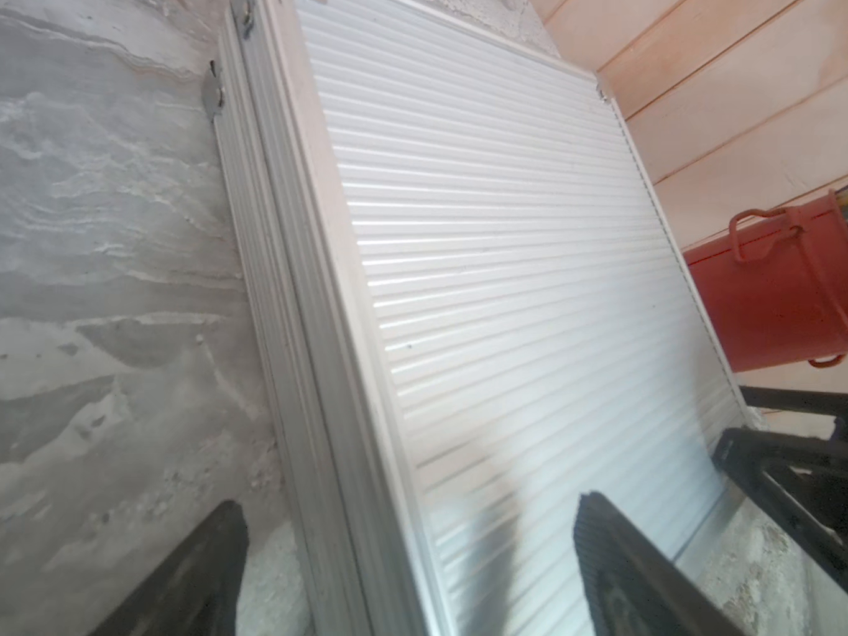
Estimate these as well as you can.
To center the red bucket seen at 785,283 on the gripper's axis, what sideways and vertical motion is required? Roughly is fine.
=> The sideways and vertical offset from the gripper's axis to the red bucket seen at 785,283 is 22 cm right and 3 cm down.
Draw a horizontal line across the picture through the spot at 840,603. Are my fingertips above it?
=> Yes.
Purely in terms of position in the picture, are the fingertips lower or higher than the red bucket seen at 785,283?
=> In the picture, the fingertips appear lower than the red bucket seen at 785,283.
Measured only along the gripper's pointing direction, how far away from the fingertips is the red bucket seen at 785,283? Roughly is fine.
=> Approximately 16 cm.
